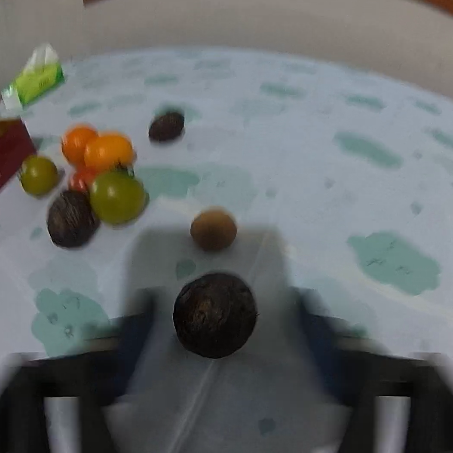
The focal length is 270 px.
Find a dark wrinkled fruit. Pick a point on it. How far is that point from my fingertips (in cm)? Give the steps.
Where the fingertips would meet: pixel (228, 298), depth ≈ 12.9 cm
Dark wrinkled fruit: pixel (214, 314), depth ≈ 10.1 cm
Ahead = object depth - fingertip depth = 10.1 - 12.9 = -2.8 cm
Right of the fingertips ≈ -0.6 cm
Down from the fingertips ≈ -0.1 cm
Straight-line distance = sqrt(ahead^2 + right^2 + down^2) = sqrt((-2.8)^2 + (-0.6)^2 + (-0.1)^2) = 2.9 cm
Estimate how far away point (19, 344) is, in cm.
11.6
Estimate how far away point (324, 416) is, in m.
0.091
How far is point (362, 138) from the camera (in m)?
0.224
